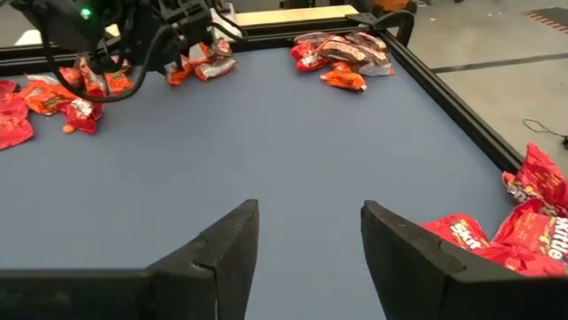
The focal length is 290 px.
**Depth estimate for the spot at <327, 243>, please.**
29.4 centimeters

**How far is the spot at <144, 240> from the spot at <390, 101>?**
39.5 centimeters

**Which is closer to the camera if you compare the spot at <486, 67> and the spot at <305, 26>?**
the spot at <305, 26>

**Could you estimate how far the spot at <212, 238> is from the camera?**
7.2 centimeters

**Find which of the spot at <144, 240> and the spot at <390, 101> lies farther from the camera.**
the spot at <390, 101>

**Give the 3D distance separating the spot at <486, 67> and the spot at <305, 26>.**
223.2 centimeters

